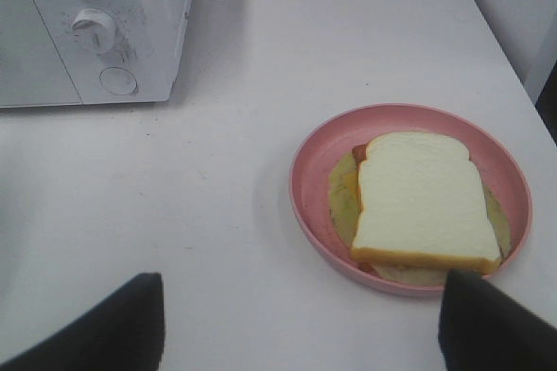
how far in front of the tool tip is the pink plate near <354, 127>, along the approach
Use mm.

370 mm

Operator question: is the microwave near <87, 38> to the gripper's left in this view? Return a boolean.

True

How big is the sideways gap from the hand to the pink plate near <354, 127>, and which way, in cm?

6.1 cm to the right

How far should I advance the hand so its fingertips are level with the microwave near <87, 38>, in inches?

13.9 in

